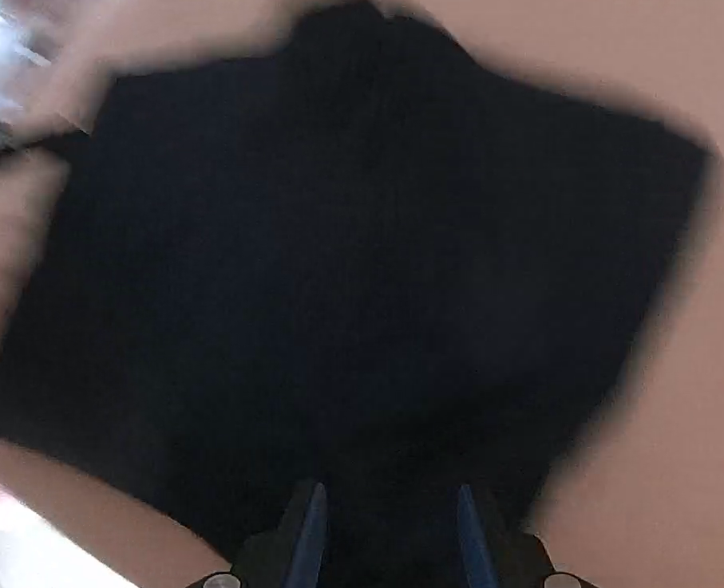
* **closer: point <71, 0> or point <501, 571>:** point <501, 571>
* **point <180, 159>/point <140, 29> farther from lens:** point <140, 29>
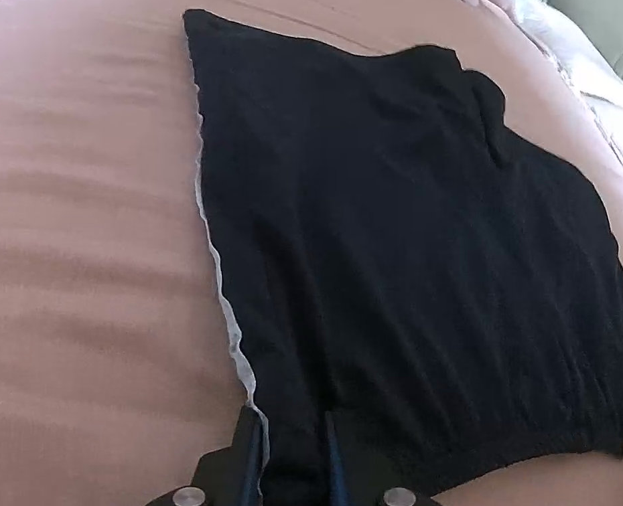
* **closer: point <494, 475> or point <528, 383>:** point <494, 475>
* **point <331, 261>/point <357, 189> farther from lens:** point <357, 189>
